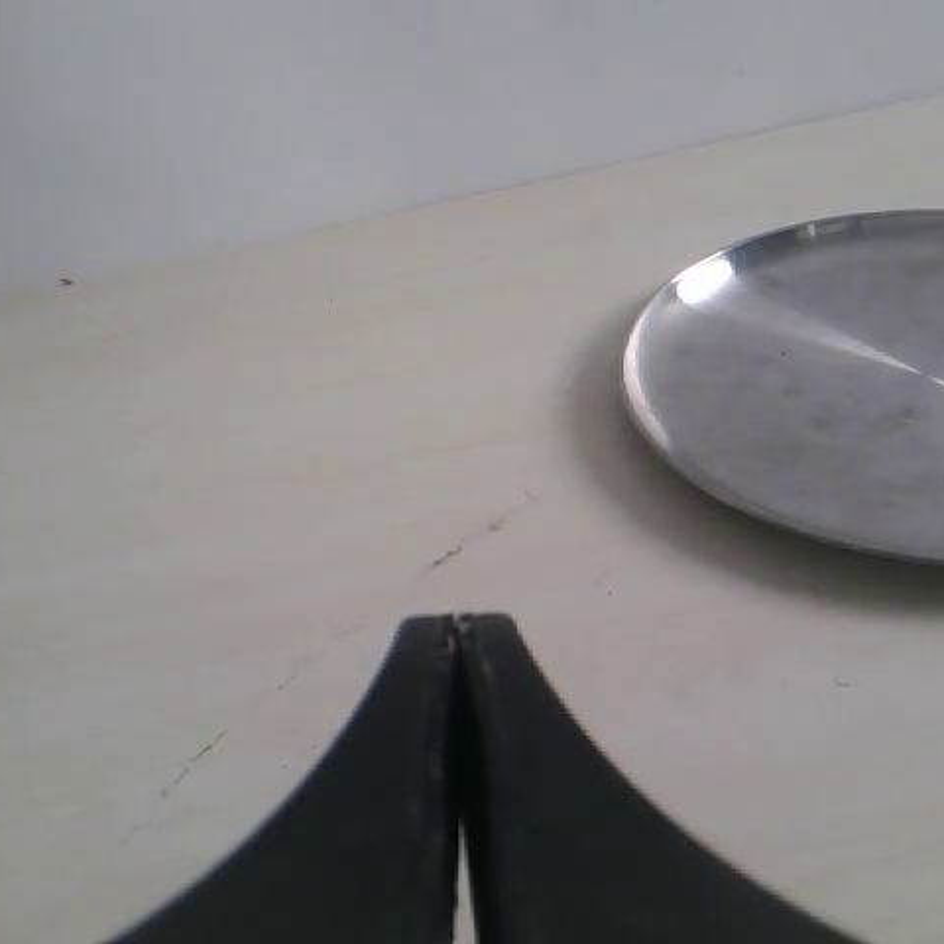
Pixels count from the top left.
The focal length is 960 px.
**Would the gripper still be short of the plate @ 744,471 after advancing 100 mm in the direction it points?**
Yep.

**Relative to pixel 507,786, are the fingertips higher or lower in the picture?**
Higher.

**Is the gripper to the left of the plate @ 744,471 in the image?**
Yep.

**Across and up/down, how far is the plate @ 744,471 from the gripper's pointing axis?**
Right 119 mm, down 82 mm.

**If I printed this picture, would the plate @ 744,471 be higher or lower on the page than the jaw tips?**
Higher.

